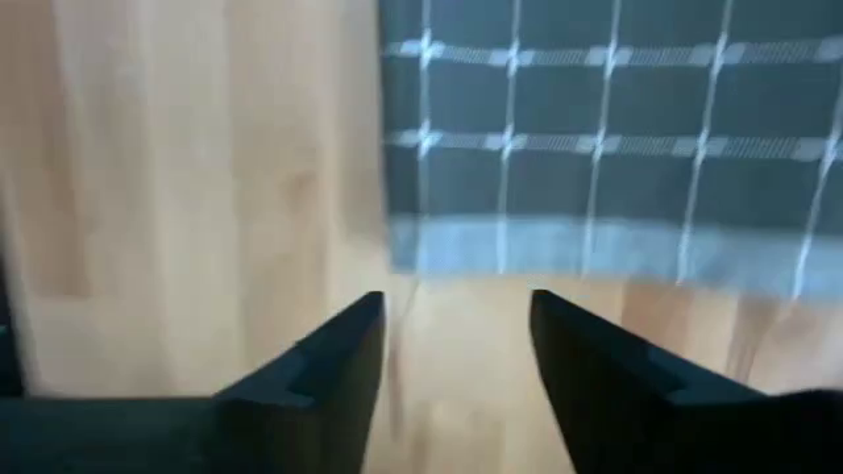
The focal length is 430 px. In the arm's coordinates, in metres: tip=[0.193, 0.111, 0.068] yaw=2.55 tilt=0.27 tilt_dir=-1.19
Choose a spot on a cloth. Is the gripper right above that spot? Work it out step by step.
Cloth: pixel (613, 146)
Where the gripper would land: (487, 246)
Error right in the image ≈ 0.047 m
Error up in the image ≈ 0.041 m
Image right, in the arm's axes = (cos(yaw), sin(yaw)) = (cos(2.55), sin(2.55)) = (-0.830, 0.558)
Image up, in the arm's axes = (-sin(yaw), cos(yaw)) = (-0.558, -0.830)
Move = error right × image right + error up × image up = 0.047 × (-0.830, 0.558) + 0.041 × (-0.558, -0.830) = (-0.062, -0.008) m
Goal = tip + move = (0.193, 0.111) + (-0.062, -0.008) = (0.131, 0.103) m
Distance to move = √((-0.062)² + (-0.008)²) = 0.063 m
Lined up (within 0.02 m)? 0.063 ≥ 0.02, so no
